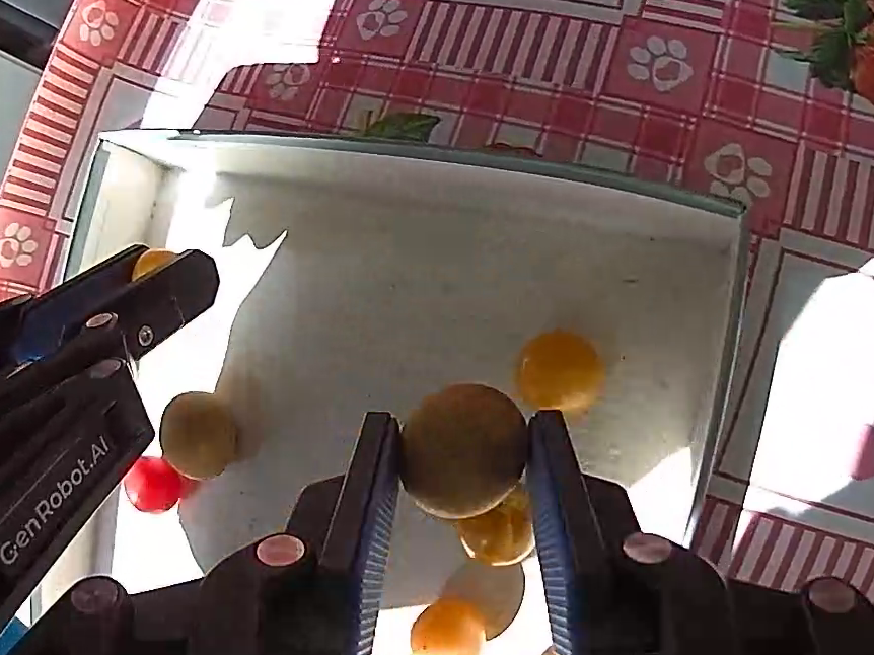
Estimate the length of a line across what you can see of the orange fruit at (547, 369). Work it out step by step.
Physical size ≈ 2.1 cm
Endpoints: (517, 366), (603, 375)
Size in pixels = √((603 − 517)² + (375 − 366)²) = 86 px
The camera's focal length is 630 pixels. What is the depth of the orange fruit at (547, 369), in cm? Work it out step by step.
Distance = focal length × physical size ÷ size in pixels = 630 × 2.1 ÷ 86 = 15.4 cm
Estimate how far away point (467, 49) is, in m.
0.19
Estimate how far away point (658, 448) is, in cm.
14.9
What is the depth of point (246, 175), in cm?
20.3
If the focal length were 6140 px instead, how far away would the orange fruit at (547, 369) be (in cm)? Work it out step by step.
Distance = focal length × physical size ÷ size in pixels = 6140 × 2.1 ÷ 86 = 149.9 cm
